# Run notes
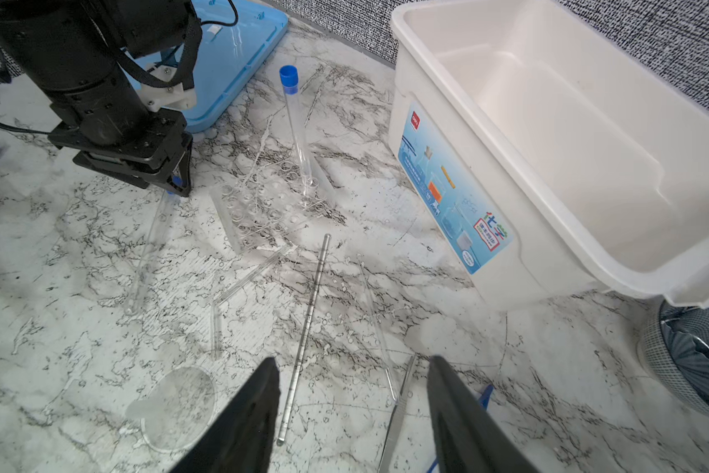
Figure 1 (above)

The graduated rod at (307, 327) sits nine inches from the gripper's fingertips.
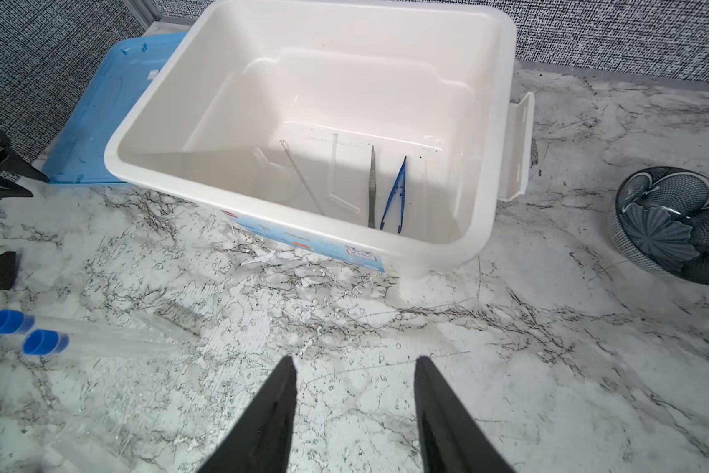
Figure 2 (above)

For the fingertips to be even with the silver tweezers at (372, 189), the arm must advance twelve inches.
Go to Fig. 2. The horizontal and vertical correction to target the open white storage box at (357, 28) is zero inches right and five inches up.
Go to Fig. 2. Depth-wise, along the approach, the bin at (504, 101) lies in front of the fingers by six inches.
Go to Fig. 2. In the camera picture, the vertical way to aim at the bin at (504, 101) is up.
